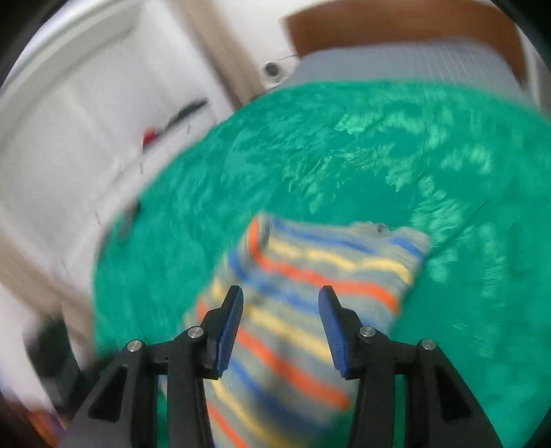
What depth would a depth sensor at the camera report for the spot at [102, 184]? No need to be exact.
It's 171 cm away.
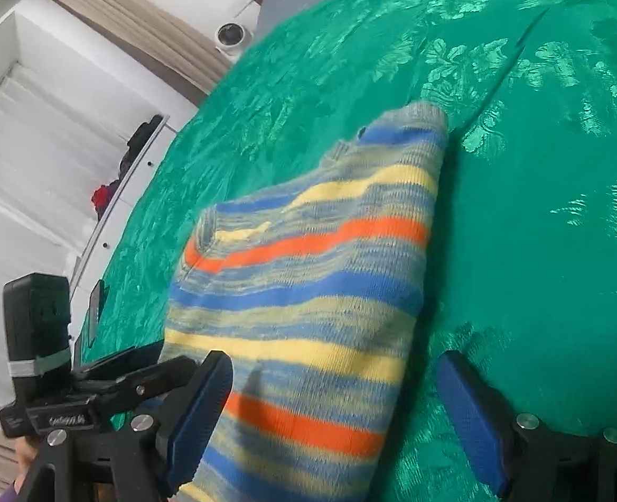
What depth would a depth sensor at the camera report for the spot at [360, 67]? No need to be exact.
It's 26 cm away.
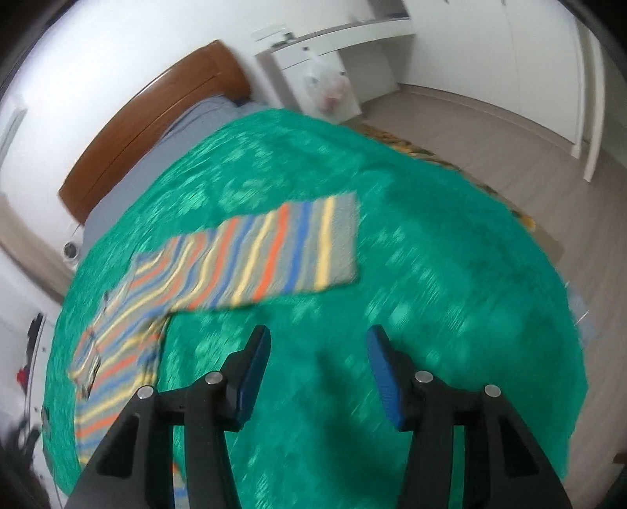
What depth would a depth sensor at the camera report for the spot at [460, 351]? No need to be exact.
It's 12 cm away.
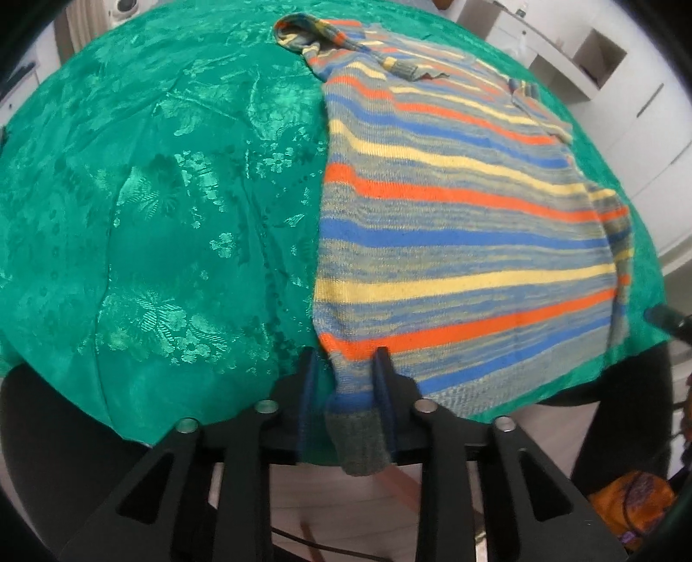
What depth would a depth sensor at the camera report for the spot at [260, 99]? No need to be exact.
It's 14 cm away.
